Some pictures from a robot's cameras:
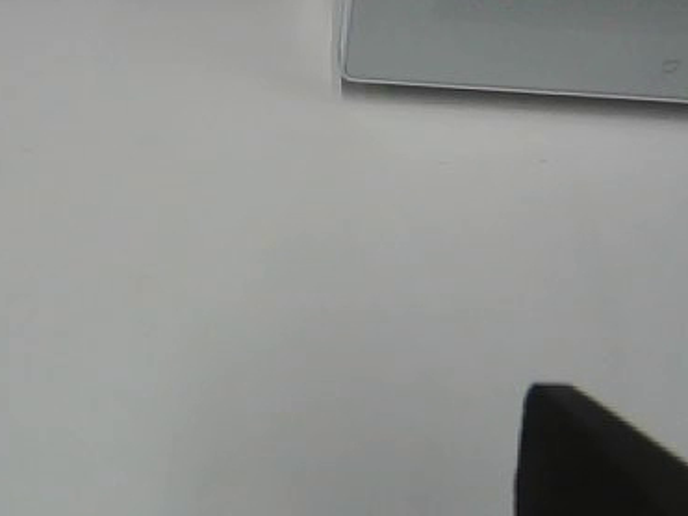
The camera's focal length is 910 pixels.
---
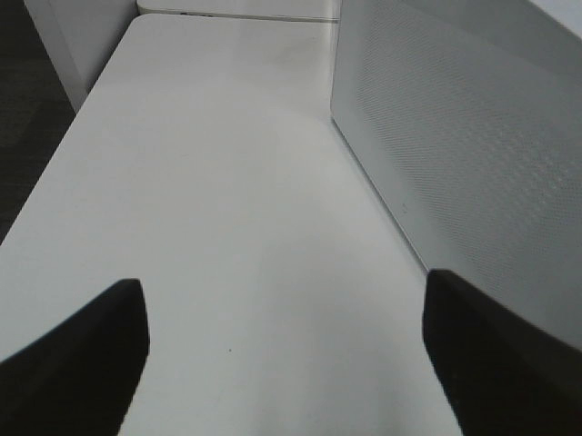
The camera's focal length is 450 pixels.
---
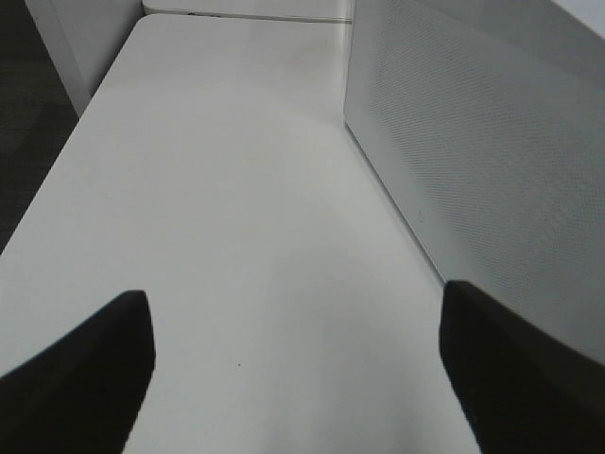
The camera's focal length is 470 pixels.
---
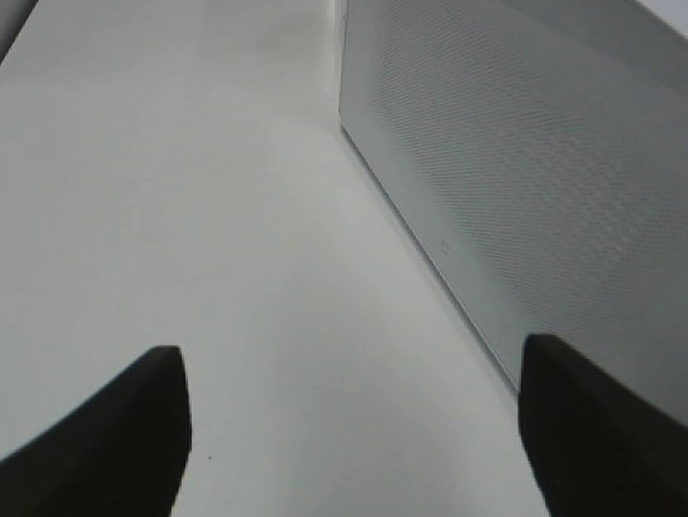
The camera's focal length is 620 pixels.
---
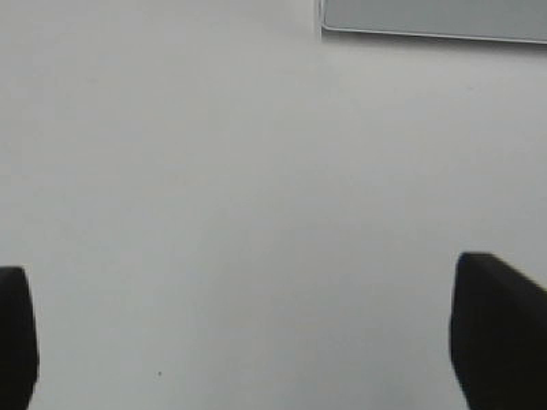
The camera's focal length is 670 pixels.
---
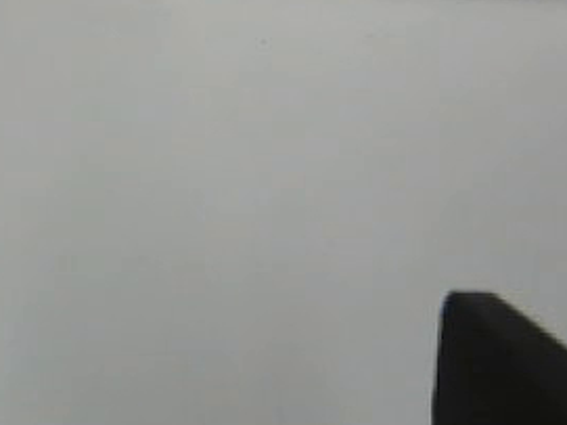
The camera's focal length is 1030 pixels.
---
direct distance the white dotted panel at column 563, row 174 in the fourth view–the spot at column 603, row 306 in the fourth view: 0.064 m
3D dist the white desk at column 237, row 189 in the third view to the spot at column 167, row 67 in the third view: 0.247 m
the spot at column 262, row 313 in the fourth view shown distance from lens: 0.434 m
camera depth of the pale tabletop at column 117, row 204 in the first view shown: 0.483 m
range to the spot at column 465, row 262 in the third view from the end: 0.409 m
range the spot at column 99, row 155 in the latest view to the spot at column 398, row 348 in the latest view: 0.155 m
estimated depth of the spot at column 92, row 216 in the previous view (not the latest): 0.438 m
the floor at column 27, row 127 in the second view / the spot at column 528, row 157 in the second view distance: 1.645 m
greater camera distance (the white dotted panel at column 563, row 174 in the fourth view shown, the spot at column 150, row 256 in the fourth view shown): The spot at column 150, row 256 in the fourth view shown
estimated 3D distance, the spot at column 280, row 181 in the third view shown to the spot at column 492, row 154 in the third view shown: 0.239 m
